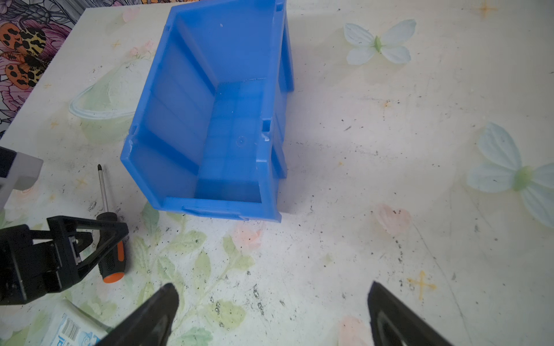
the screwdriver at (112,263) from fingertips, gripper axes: Left: 8 inches / down: 5 inches / forward: 5 inches
